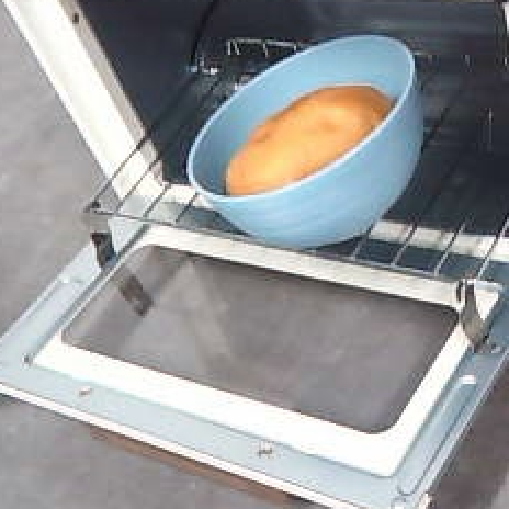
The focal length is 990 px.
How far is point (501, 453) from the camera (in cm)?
49.0
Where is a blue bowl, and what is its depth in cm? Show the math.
Location: (336, 202)
Edge pixels: (237, 225), (410, 52)
Span in pixels = sqrt((410 - 237)^2 + (225 - 52)^2) = 245 px
Actual span ≈ 11.2 cm
Distance from the camera = focal length * actual span / span in pixels = 990 * 11.2 / 245 = 45.3 cm
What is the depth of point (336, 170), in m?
0.432
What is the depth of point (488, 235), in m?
0.519
